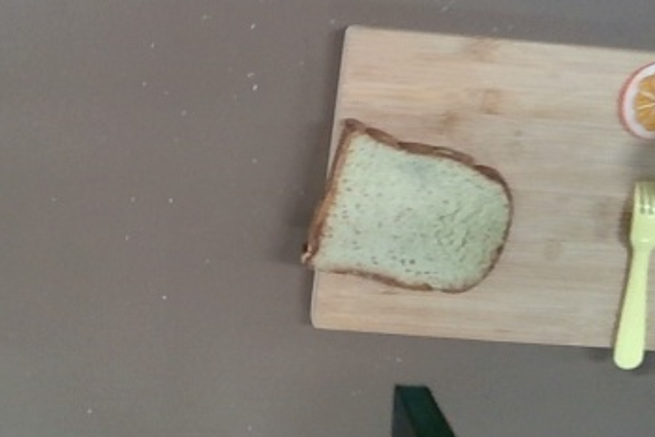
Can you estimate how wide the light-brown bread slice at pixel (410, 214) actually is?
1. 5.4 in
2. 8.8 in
1
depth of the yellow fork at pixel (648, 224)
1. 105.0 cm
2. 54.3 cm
2
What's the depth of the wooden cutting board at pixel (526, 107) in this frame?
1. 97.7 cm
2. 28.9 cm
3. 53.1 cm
3
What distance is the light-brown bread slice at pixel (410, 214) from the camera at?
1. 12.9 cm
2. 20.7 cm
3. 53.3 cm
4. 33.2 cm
3
